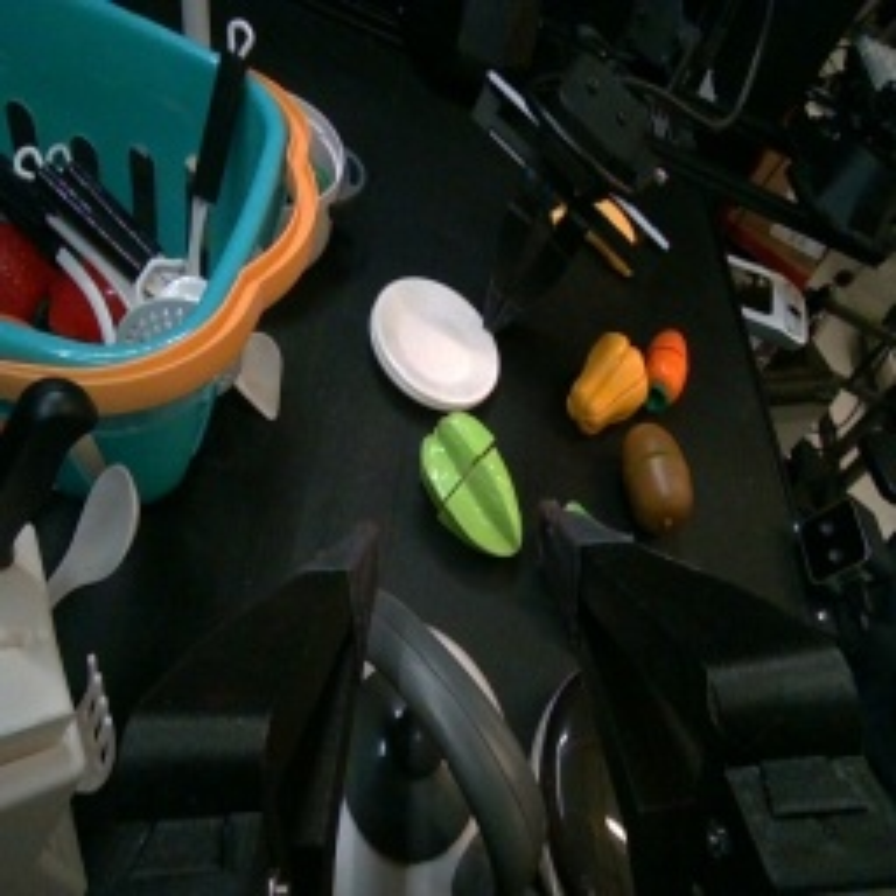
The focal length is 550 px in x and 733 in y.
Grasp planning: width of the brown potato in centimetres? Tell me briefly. Maybe 4.4 cm.
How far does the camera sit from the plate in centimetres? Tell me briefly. 42.5 cm, roughly.
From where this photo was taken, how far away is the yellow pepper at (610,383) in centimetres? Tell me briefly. 40.4 cm, roughly.
